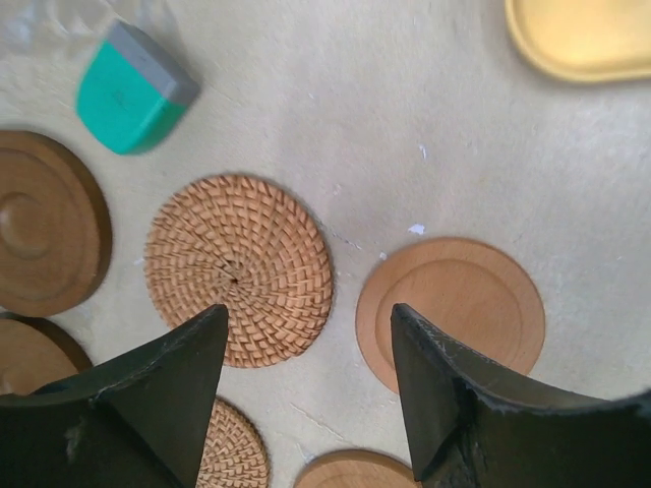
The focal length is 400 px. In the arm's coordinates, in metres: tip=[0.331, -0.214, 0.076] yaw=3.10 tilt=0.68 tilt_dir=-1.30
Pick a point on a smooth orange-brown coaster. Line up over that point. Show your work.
Smooth orange-brown coaster: at (462, 284)
Going straight down, the gripper lands at: (341, 274)
Offset right in the image ≈ 0.060 m
Offset up in the image ≈ -0.001 m
Image right, in the arm's axes = (cos(yaw), sin(yaw)) = (cos(3.10), sin(3.10)) = (-0.999, 0.042)
Image up, in the arm's axes = (-sin(yaw), cos(yaw)) = (-0.042, -0.999)
Move = offset right · image right + offset up · image up = 0.060 · (-0.999, 0.042) + (-0.001) · (-0.042, -0.999) = (-0.060, 0.004) m
Target = tip + move = (0.331, -0.214) + (-0.060, 0.004) = (0.271, -0.210) m
Length of the move = √((-0.060)² + 0.004²) = 0.060 m
Lined up before the move (within 0.02 m)? 0.060 ≥ 0.02, so no
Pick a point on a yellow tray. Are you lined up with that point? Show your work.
Yellow tray: at (586, 41)
Going straight down, the gripper lands at: (341, 274)
Offset right in the image ≈ 0.103 m
Offset up in the image ≈ 0.104 m
Image right, in the arm's axes = (cos(yaw), sin(yaw)) = (cos(3.10), sin(3.10)) = (-0.999, 0.042)
Image up, in the arm's axes = (-sin(yaw), cos(yaw)) = (-0.042, -0.999)
Move = offset right · image right + offset up · image up = 0.103 · (-0.999, 0.042) + 0.104 · (-0.042, -0.999) = (-0.107, -0.100) m
Target = tip + move = (0.331, -0.214) + (-0.107, -0.100) = (0.224, -0.314) m
Length of the move = √((-0.107)² + (-0.100)²) = 0.146 m
Lined up (within 0.02 m)? 0.146 ≥ 0.02, so no
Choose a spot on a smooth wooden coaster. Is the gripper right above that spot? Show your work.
Smooth wooden coaster: at (347, 468)
Going straight down, the gripper lands at: (341, 274)
Offset right in the image ≈ 0.005 m
Offset up in the image ≈ -0.114 m
Image right, in the arm's axes = (cos(yaw), sin(yaw)) = (cos(3.10), sin(3.10)) = (-0.999, 0.042)
Image up, in the arm's axes = (-sin(yaw), cos(yaw)) = (-0.042, -0.999)
Move = offset right · image right + offset up · image up = 0.005 · (-0.999, 0.042) + (-0.114) · (-0.042, -0.999) = (0.000, 0.114) m
Target = tip + move = (0.331, -0.214) + (0.000, 0.114) = (0.331, -0.100) m
Length of the move = √(0.000² + 0.114²) = 0.114 m
Lined up (within 0.02 m)? 0.114 ≥ 0.02, so no
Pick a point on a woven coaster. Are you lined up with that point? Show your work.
Woven coaster: at (234, 243)
Going straight down, the gripper lands at: (341, 274)
Offset right in the image ≈ -0.056 m
Offset up in the image ≈ 0.015 m
Image right, in the arm's axes = (cos(yaw), sin(yaw)) = (cos(3.10), sin(3.10)) = (-0.999, 0.042)
Image up, in the arm's axes = (-sin(yaw), cos(yaw)) = (-0.042, -0.999)
Move = offset right · image right + offset up · image up = -0.056 · (-0.999, 0.042) + 0.015 · (-0.042, -0.999) = (0.055, -0.017) m
Target = tip + move = (0.331, -0.214) + (0.055, -0.017) = (0.386, -0.231) m
Length of the move = √(0.055² + (-0.017)²) = 0.058 m
Lined up (within 0.02 m)? 0.058 ≥ 0.02, so no
